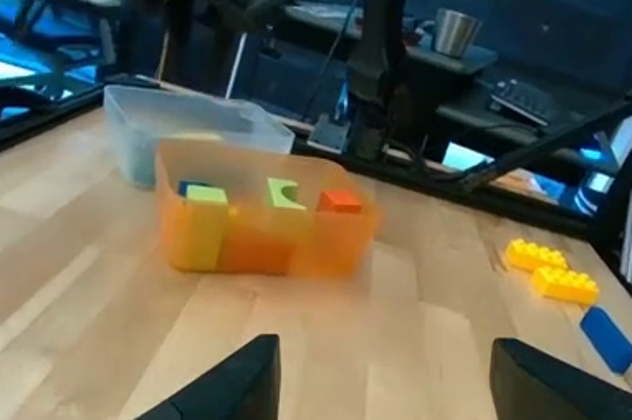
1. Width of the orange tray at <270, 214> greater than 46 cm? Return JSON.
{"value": false}
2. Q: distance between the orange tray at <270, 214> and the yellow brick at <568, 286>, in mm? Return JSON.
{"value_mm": 343}
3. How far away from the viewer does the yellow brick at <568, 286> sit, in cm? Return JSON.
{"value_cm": 58}
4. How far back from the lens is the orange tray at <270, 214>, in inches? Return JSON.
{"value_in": 17}
